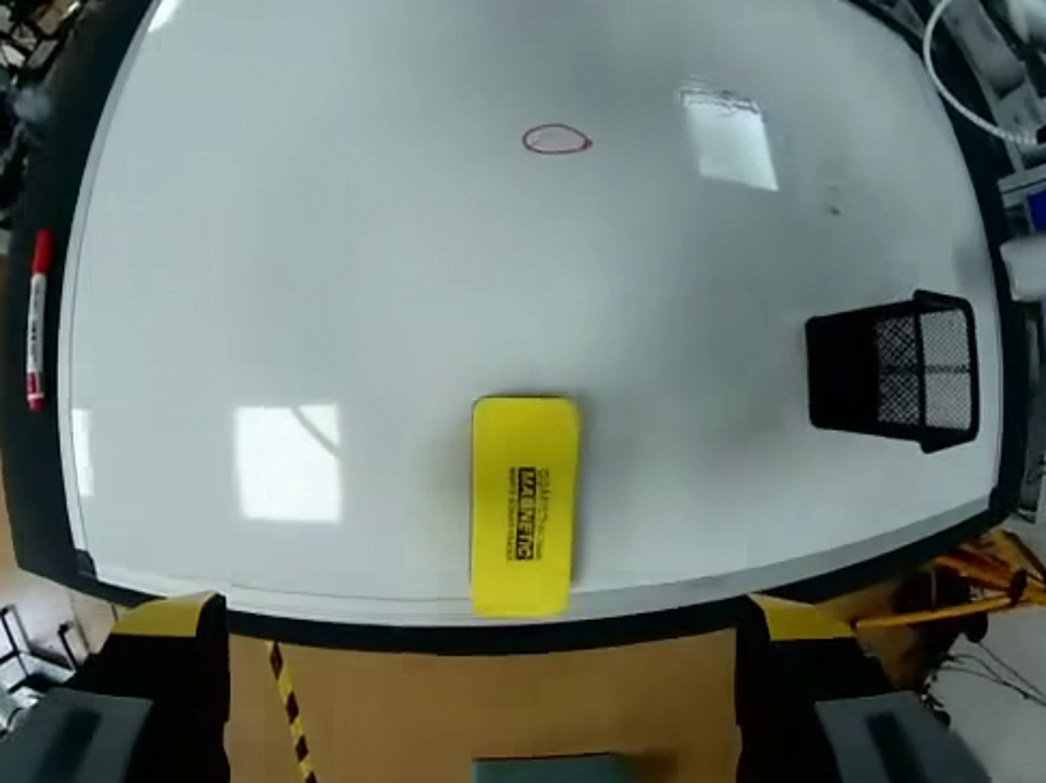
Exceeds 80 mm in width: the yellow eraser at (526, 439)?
No
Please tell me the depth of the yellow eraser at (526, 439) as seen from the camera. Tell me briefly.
Close to 206 mm.
